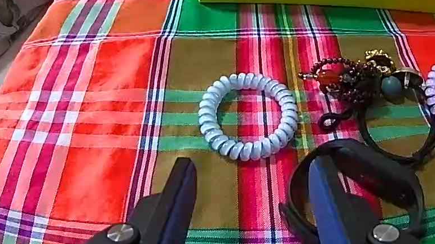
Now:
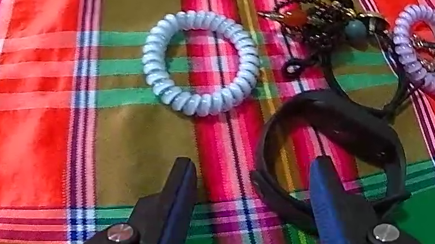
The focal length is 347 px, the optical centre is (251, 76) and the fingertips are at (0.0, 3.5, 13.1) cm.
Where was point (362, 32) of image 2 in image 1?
[397, 87]
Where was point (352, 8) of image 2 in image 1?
[388, 66]
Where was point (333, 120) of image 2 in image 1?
[359, 166]
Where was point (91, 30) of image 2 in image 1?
[158, 88]
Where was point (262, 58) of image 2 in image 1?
[303, 113]
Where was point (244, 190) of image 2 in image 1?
[274, 222]
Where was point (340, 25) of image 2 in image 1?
[372, 81]
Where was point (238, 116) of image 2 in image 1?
[276, 162]
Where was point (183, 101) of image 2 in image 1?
[228, 147]
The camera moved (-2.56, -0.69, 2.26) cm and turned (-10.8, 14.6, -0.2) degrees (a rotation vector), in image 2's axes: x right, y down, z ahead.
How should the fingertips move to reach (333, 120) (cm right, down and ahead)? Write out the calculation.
In image 1: (359, 166)
Lens distortion: small
Without the rotation = (359, 166) rotated by (10.8, -14.6, 0.2) degrees = (265, 96)
Parallax in x = 265 - 333 = -68 px
Pixels from centre = 265 - 251 = 14 px
Depth = (focal length × move right - pixels from centre × move ahead) / parallax = (347 × (-2.56) - 14 × 2.26) / (-68) = (-888.32 - 31.64) / (-68) = -919.96 / (-68) = 13.5 cm
Right of the camera = (x - centre x) × depth / focal length = (333 - 251) × 13.5 / 347 = 3.2 cm
Down from the camera = (y - centre y) × depth / focal length = (120 - 76) × 13.5 / 347 = 1.7 cm
From the fingertips = (right, down, depth) - fingertips = (3.2, 1.7, 13.5) - (0.0, 3.5, 13.1) = (3.2, -1.8, 0.4) cm
Is that point where the fingertips would close? maybe
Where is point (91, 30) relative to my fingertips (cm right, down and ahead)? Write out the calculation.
In image 1: (158, 88)
Lens distortion: too large to triangulate
Depth ≈ 15.3 cm
Right of the camera ≈ -7.6 cm
Down from the camera ≈ -2.2 cm
From the fingertips = (right, down, depth) - fingertips = (-7.6, -2.2, 15.3) - (0.0, 3.5, 13.1) = (-7.6, -5.7, 2.2) cm
Is that point where the fingertips would close? no
